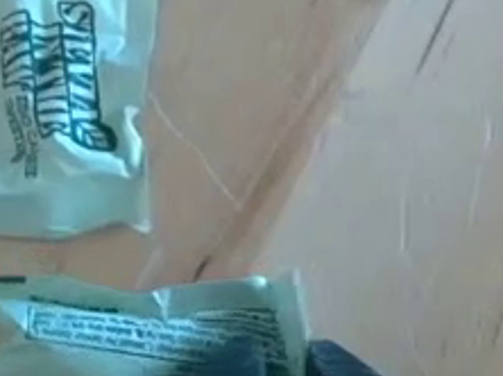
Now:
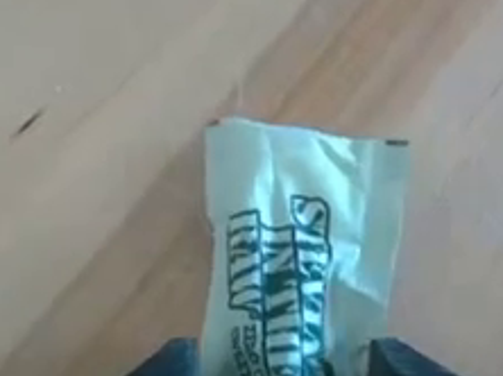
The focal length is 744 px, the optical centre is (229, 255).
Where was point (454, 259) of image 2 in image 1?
[238, 23]
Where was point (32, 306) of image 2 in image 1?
out of view
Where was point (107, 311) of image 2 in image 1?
out of view
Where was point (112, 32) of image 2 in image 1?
out of view
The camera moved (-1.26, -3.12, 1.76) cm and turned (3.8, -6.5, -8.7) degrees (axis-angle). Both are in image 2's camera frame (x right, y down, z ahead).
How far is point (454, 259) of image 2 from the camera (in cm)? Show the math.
Match in image 1: (238, 23)
Lens distortion: small
With the camera's turn undone = (238, 23) rotated by (-3.8, 6.5, 8.7) degrees = (353, 84)
Disparity in y = 84 - 259 = -175 px
Pixels from centre = 84 - 255 = -171 px
Depth = (focal length × move down - pixels from centre × move ahead) / disparity = (744 × (-3.12) - (-171) × 1.76) / (-175) = (-2321.28 - (-300.96)) / (-175) = -2020.32 / (-175) = 11.5 cm
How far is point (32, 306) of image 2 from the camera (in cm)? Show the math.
Match in image 1: out of view, so can't triangulate
Depth ≈ 11.2 cm
